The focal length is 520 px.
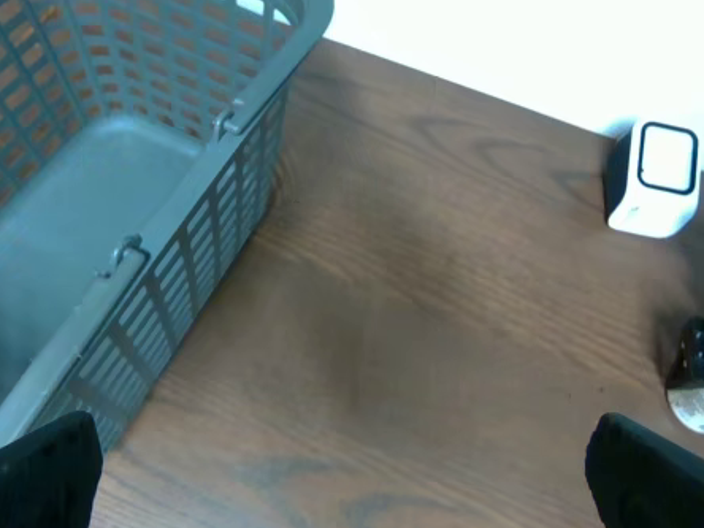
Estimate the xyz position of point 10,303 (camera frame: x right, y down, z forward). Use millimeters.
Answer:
(-332, 39, 489)

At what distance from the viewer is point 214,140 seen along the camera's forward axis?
0.294 metres

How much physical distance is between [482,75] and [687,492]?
2.337 feet

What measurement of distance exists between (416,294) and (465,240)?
0.097 meters

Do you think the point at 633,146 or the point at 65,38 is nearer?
the point at 65,38

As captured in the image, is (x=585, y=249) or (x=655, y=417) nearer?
(x=655, y=417)

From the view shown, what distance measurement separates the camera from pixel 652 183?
60.7 centimetres

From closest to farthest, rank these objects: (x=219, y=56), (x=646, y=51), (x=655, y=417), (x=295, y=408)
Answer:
(x=219, y=56)
(x=295, y=408)
(x=655, y=417)
(x=646, y=51)

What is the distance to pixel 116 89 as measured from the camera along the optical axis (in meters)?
0.552

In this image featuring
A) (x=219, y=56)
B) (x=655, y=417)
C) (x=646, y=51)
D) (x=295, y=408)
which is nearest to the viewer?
(x=219, y=56)

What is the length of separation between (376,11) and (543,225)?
0.356m

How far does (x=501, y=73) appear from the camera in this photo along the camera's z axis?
0.700 metres

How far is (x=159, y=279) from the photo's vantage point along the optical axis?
32.0 centimetres

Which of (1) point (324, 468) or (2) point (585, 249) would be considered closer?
(1) point (324, 468)

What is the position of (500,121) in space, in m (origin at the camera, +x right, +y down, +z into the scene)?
(0.202, -0.195, 0.707)

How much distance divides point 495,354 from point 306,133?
1.147 ft

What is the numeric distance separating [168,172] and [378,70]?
0.328m

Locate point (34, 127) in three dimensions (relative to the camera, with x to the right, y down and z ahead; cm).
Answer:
(-32.0, -13.7, 50.6)

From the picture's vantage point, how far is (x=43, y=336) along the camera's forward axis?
480 millimetres

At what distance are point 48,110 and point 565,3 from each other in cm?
58.1

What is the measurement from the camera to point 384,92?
70.3 centimetres

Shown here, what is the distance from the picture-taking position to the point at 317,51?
2.368ft

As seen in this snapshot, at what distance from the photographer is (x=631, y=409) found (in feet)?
1.796
